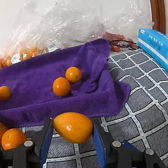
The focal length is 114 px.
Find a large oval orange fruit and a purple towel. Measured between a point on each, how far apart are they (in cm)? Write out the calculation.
Large oval orange fruit: pixel (72, 127), depth ≈ 10.0 cm
Purple towel: pixel (41, 78), depth ≈ 26.9 cm
Difference across the image ≈ 10.2 cm
Depth difference = 26.9 - 10.0 = 16.9 cm
Distance = √(difference across the image² + depth difference²) = √(10.2² + 16.9²) = 19.7 cm
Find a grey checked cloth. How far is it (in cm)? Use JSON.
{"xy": [163, 108], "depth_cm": 12.0}
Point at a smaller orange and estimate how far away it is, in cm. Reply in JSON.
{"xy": [4, 93], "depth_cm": 22.2}
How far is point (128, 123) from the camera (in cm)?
13.5
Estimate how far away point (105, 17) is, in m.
0.375
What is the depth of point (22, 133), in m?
0.140
